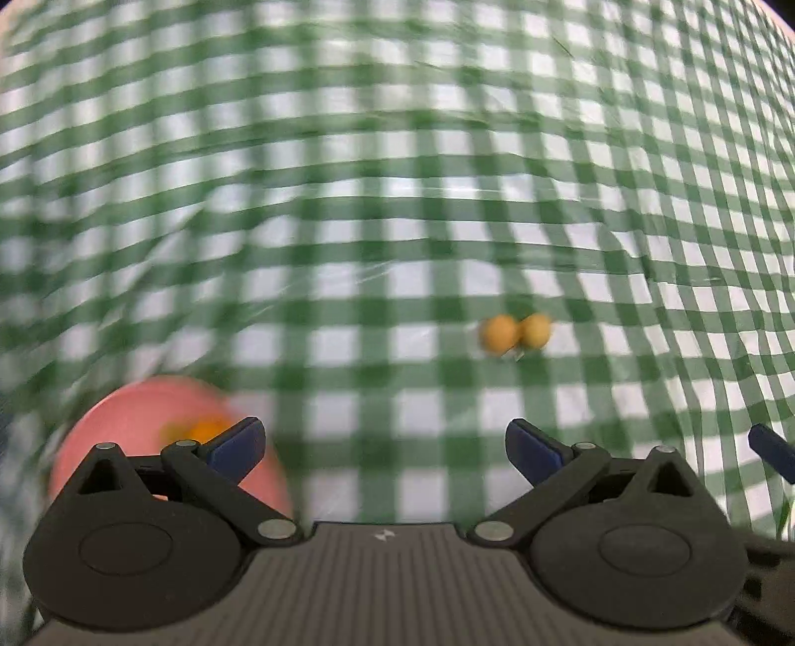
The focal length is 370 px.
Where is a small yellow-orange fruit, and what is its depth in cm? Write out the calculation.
Location: (501, 330)
Edges: (482, 343), (518, 325)
Size in pixels = sqrt((518 - 482)^2 + (343 - 325)^2) = 40 px
Real size ≈ 3.1 cm
Depth = focal length * real size / size in pixels = 370 * 3.1 / 40 = 28.7 cm
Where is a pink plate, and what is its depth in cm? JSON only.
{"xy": [130, 418], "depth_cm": 22.4}
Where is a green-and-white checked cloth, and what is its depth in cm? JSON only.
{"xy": [288, 205], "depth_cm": 34.2}
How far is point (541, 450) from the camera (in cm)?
10.5
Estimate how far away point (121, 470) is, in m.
0.068
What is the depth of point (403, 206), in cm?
34.4
